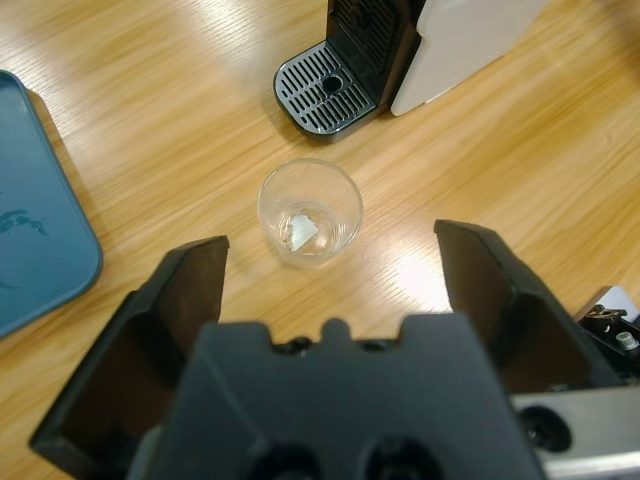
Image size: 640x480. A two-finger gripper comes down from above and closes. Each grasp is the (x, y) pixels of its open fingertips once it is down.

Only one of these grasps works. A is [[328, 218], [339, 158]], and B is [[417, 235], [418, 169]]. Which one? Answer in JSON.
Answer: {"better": "A", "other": "misses"}

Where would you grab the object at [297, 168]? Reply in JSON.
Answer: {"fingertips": [[255, 199], [368, 224]]}

